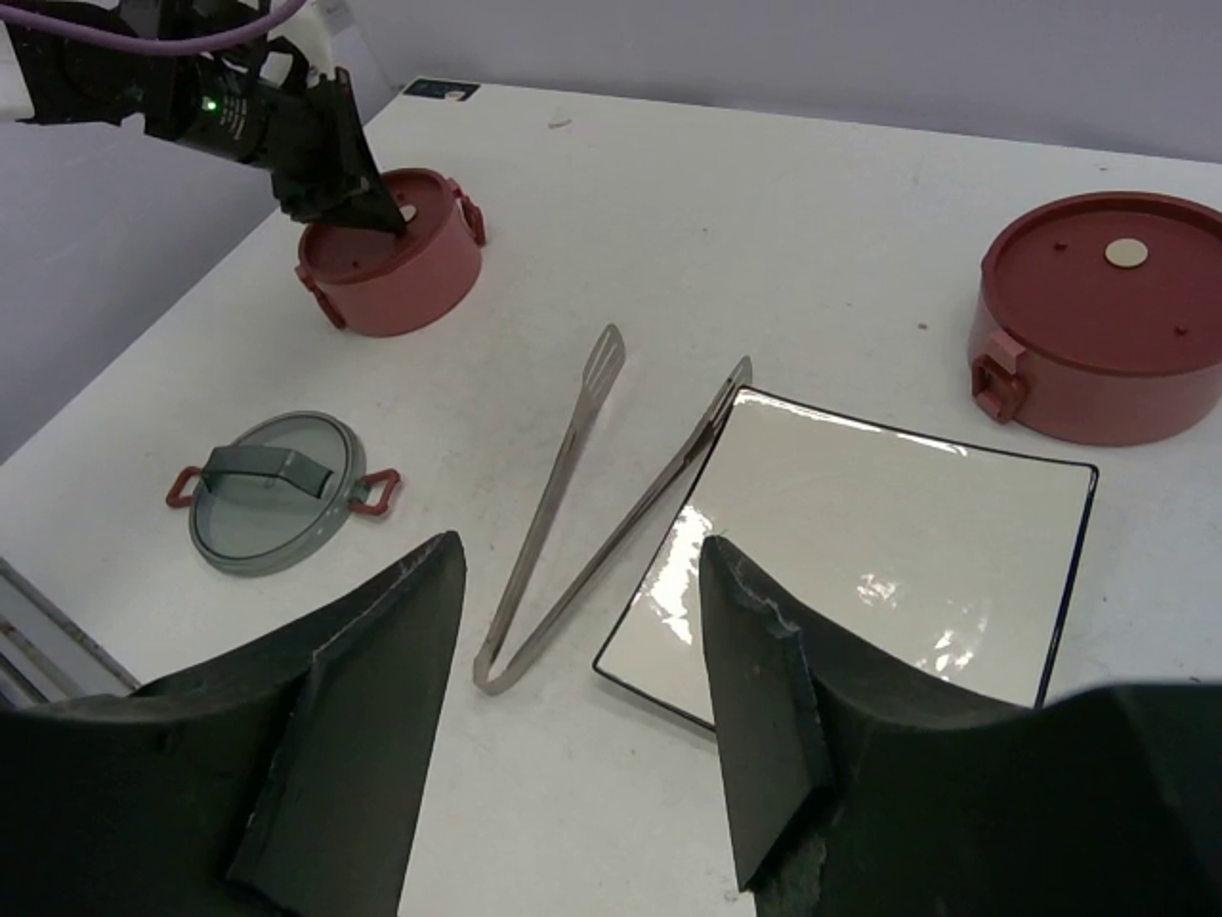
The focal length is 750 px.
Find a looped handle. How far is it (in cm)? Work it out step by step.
Position in the image: (392, 478)
Opposite edges: (364, 515), (385, 470)
Size in pixels = √((385 − 364)² + (515 − 470)²) = 50 px
Real size ≈ 3.7 cm
Distance from the camera = focal length × real size ÷ size in pixels = 750 × 3.7 ÷ 50 = 55.5 cm
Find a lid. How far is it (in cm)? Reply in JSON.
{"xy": [1104, 281], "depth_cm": 42.9}
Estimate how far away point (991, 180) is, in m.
0.586
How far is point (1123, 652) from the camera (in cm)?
37.7
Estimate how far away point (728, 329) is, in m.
0.567
